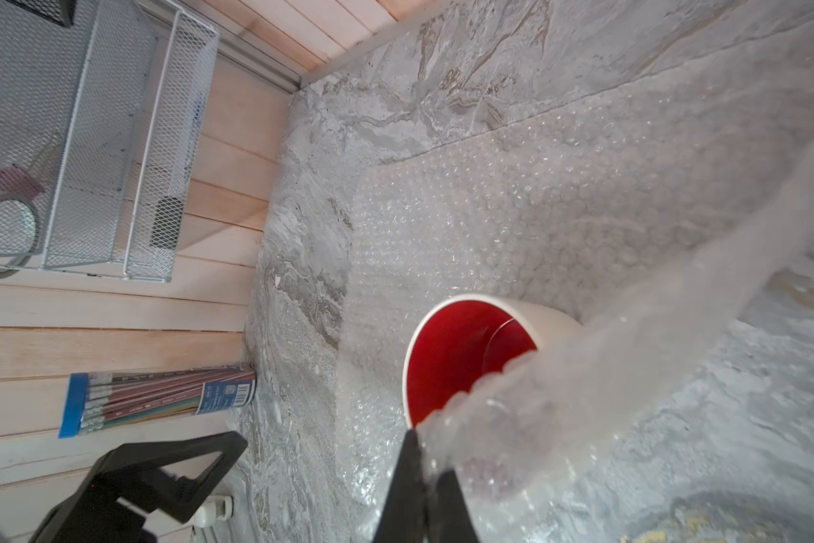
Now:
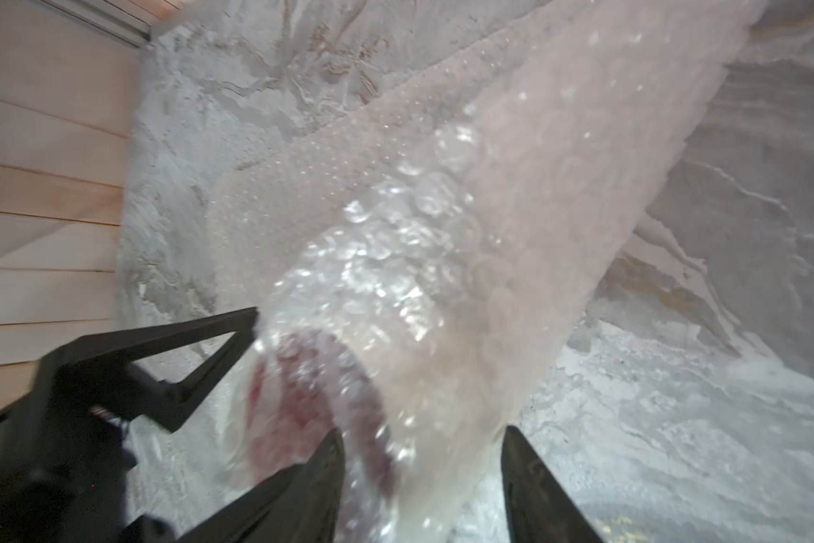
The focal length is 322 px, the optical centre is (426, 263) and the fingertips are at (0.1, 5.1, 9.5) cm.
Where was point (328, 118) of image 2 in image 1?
[455, 142]
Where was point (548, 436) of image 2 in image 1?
[666, 423]
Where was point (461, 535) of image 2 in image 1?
[568, 511]
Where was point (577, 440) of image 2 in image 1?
[699, 429]
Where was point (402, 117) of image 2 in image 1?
[525, 139]
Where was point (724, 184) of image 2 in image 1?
out of view
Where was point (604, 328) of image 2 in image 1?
[731, 324]
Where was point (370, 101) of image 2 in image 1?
[496, 128]
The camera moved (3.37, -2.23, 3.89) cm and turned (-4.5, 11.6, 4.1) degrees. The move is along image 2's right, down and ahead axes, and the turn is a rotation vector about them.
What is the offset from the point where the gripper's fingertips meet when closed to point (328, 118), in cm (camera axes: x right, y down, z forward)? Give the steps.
Match in image 1: (455, 142)
Lens distortion: small
Without the rotation = (455, 142) rotated by (4.5, -11.6, -4.1) degrees = (379, 112)
Parallax in x = 379 - 328 = 51 px
Pixels from centre = 379 - 426 = -47 px
Depth = (focal length · move right - pixels from centre · move ahead) / parallax = (322 · 3.37 - (-47) · 3.89) / 51 = (1085.14 - (-182.83)) / 51 = 1267.97 / 51 = 24.9 cm
Right of the camera ≈ -7.6 cm
Down from the camera ≈ -10.4 cm
From the fingertips = (right, down, depth) - fingertips = (-7.6, -10.4, 24.9) - (0.1, 5.1, 9.5) = (-7.7, -15.5, 15.4) cm
Between the fingers? no
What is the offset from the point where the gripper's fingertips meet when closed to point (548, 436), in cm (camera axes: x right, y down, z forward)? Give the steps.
Match in image 1: (666, 423)
Lens distortion: small
Without the rotation = (666, 423) rotated by (4.5, -11.6, -4.1) degrees = (580, 364)
Parallax in y = 364 - 436 = -72 px
Pixels from centre = 364 - 263 = 101 px
Depth = (focal length · move down - pixels from centre · move ahead) / parallax = (322 · (-2.23) - 101 · 3.89) / (-72) = (-718.06 - 392.89) / (-72) = -1110.95 / (-72) = 15.4 cm
Right of the camera ≈ 5.9 cm
Down from the camera ≈ 7.8 cm
From the fingertips = (right, down, depth) - fingertips = (5.9, 7.8, 15.4) - (0.1, 5.1, 9.5) = (5.8, 2.7, 5.9) cm
Between the fingers? no
